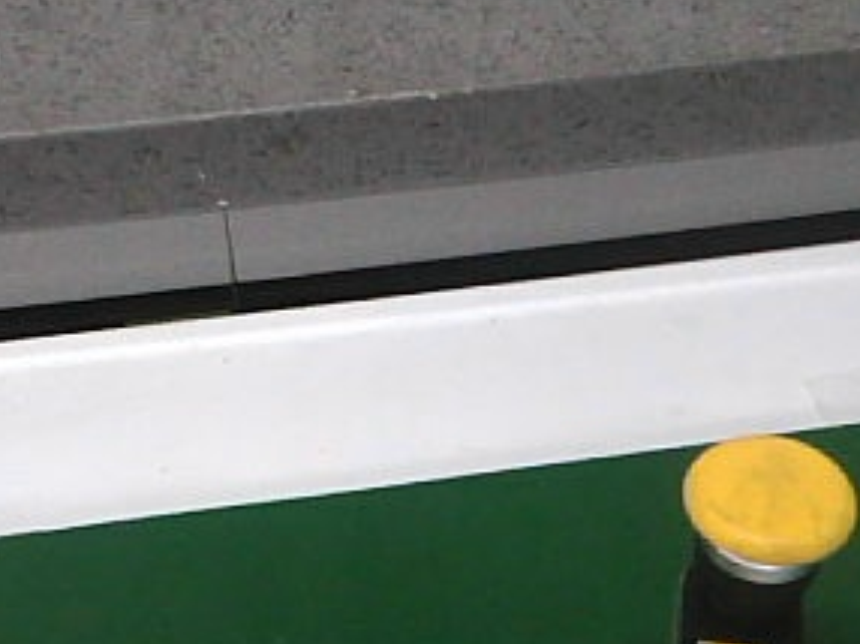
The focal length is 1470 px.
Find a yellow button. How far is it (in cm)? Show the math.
Position in the image: (771, 498)
Edges: (687, 501), (855, 501)
Apparent size = 855 - 687 = 168 px
True size ≈ 3.6 cm
Distance = focal length · true size / apparent size = 1470 · 3.6 / 168 = 31.5 cm
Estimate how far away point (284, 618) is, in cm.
41.0
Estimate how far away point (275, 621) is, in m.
0.409
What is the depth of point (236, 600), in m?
0.415
